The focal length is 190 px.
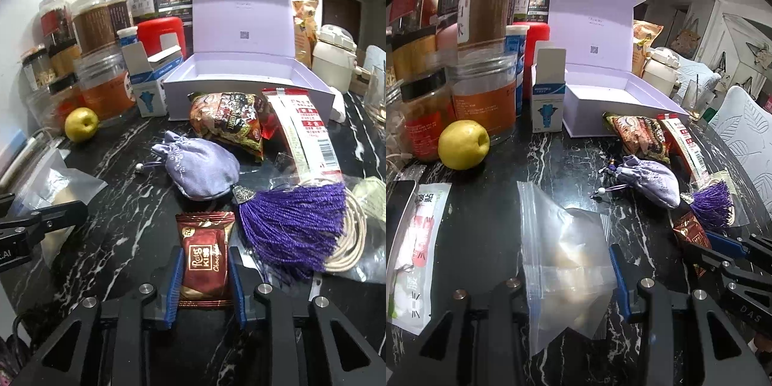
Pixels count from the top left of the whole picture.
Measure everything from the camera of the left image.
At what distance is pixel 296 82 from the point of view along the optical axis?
0.300 metres

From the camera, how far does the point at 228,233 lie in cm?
12.3

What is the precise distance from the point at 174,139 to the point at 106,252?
112mm

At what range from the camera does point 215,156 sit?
0.458 feet

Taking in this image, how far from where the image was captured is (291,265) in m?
0.106

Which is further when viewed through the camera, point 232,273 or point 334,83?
point 334,83

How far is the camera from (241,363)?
3.08 inches

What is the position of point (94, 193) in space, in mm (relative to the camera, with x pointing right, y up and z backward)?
(-101, 0, -178)

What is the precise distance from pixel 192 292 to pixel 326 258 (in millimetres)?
90

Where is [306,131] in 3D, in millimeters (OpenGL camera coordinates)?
(109, 61, -155)

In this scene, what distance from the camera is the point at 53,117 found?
0.865 ft

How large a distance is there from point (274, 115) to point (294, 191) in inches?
3.75

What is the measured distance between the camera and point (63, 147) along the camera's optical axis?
26.3 cm

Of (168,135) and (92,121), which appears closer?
(168,135)

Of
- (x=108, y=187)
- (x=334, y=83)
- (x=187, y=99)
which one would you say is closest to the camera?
(x=108, y=187)

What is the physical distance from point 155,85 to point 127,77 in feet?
0.209

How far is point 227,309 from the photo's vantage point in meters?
0.103

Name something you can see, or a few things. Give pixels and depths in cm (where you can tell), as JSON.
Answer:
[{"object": "lilac drawstring pouch", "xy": [200, 169], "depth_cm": 13.9}, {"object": "red-white packet", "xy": [306, 129], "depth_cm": 15.6}, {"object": "open lilac box", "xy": [318, 82], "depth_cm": 20.8}, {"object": "brown snack bag", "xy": [231, 120], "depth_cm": 16.9}, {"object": "dark red chocolate packet", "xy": [205, 257], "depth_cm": 11.4}, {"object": "glass", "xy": [383, 95]}]
